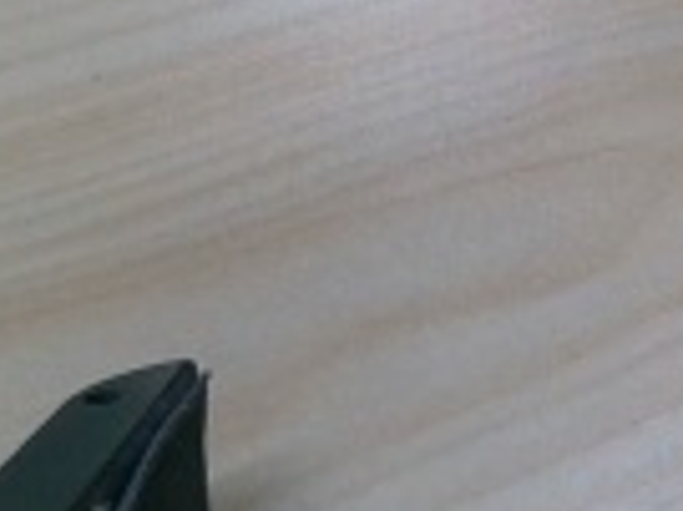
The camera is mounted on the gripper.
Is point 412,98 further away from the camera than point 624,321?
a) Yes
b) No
a
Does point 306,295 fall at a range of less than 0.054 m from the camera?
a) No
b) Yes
a
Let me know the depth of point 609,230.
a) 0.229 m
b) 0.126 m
b
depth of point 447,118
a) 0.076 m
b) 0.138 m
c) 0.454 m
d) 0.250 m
b
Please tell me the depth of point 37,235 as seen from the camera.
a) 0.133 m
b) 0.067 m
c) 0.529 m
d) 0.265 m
a
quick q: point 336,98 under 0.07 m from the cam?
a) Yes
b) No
b
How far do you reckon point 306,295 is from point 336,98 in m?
0.030 m
